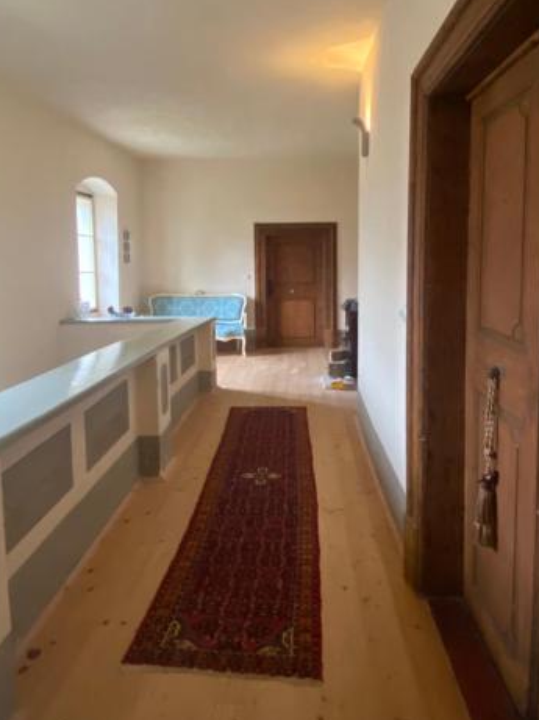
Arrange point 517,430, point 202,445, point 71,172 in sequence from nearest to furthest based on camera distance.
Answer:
point 517,430
point 202,445
point 71,172

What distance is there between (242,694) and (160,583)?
0.65 m

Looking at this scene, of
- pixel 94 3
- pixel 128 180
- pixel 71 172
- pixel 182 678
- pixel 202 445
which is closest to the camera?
pixel 182 678

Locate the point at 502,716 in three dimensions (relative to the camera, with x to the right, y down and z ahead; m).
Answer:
(0.67, 1.01, 1.62)

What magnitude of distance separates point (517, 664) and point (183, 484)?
198cm

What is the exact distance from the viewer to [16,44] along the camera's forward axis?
10.9 feet

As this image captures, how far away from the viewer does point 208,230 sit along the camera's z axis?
25.0 feet

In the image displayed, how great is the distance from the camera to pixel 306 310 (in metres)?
7.91

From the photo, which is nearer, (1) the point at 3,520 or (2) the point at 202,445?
(1) the point at 3,520

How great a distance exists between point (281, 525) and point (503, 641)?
118 cm

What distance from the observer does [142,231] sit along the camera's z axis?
7.61 m

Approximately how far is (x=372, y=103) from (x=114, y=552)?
300 centimetres

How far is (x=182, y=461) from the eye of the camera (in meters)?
3.51

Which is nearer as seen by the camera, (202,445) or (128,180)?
(202,445)

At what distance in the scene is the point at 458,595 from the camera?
2.11 meters

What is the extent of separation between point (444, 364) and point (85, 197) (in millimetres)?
5927

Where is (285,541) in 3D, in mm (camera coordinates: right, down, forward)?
(76, 823, 2544)

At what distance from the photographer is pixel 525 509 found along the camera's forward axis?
1496 millimetres

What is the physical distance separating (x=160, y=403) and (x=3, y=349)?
6.48ft

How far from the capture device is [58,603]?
2.15 metres

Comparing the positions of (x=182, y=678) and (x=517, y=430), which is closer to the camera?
(x=517, y=430)

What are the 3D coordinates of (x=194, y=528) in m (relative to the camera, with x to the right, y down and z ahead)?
(-0.36, 0.80, 2.67)

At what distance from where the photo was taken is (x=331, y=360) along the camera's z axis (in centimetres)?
604
